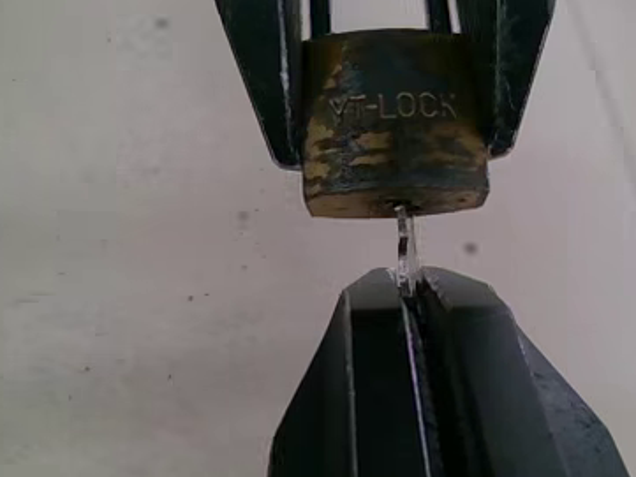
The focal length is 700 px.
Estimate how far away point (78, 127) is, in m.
0.187
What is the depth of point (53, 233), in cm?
17.3
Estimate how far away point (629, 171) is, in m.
0.274
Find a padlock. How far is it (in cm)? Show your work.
Pixel: (390, 110)
Endpoints: (303, 66), (469, 66)
Span in the image = 469 - 303 = 166 px
Real span ≈ 2.2 cm
Distance = focal length × real span / span in the image = 700 × 2.2 / 166 = 9.3 cm
